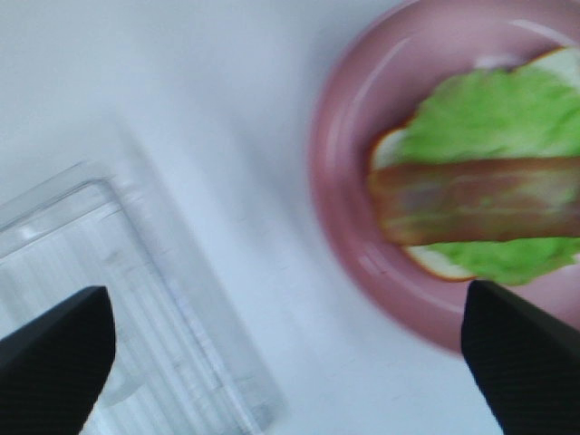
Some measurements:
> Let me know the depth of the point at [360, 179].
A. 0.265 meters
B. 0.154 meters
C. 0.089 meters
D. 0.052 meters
A
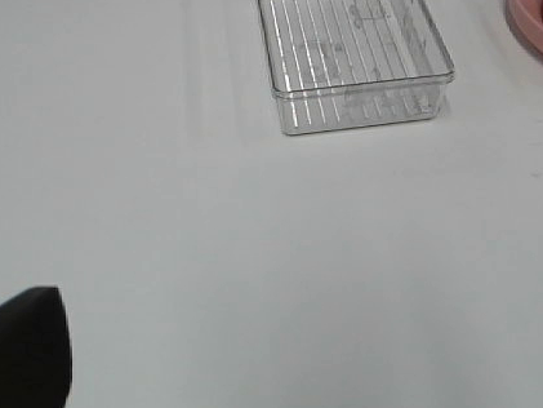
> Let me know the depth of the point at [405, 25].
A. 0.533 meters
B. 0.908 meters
A
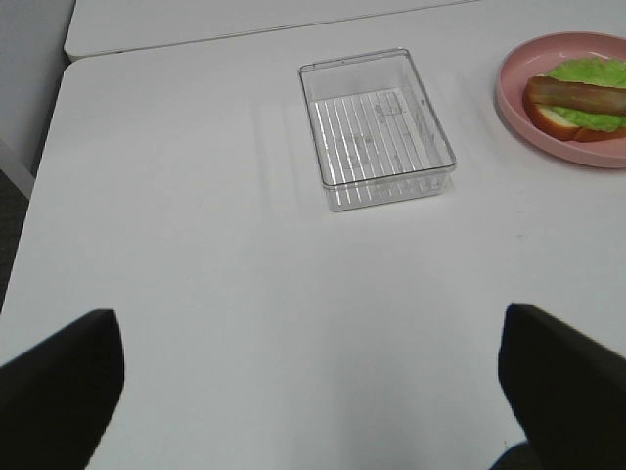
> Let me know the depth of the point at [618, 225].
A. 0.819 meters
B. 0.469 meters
B
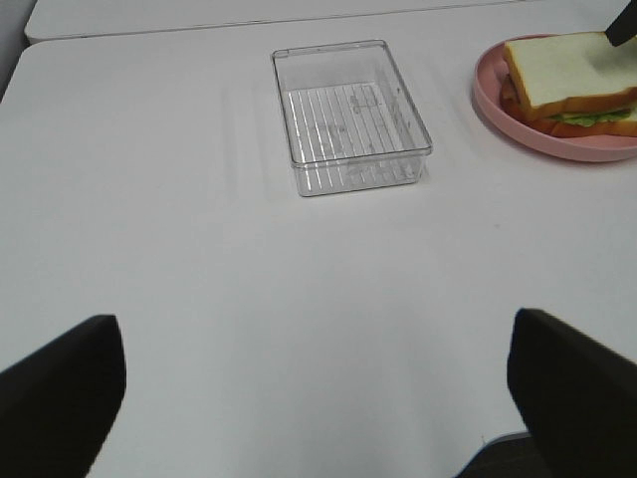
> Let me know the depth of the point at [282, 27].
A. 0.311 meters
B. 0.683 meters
B
